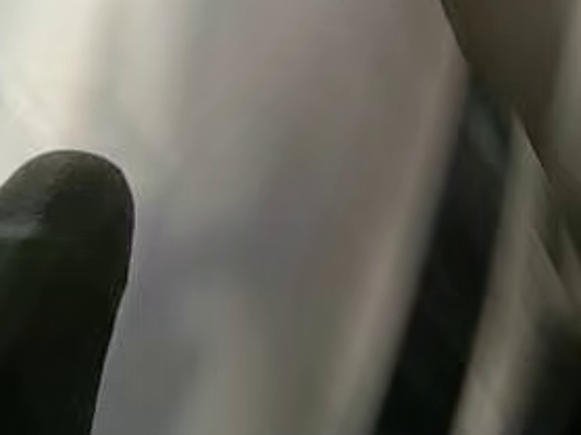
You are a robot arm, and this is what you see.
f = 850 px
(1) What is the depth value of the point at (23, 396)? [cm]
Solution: 7.1 centimeters
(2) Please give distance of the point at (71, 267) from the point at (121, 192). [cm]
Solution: 2.2 centimeters
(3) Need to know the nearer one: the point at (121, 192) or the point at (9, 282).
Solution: the point at (9, 282)
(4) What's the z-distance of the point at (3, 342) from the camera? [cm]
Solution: 6.8 centimeters
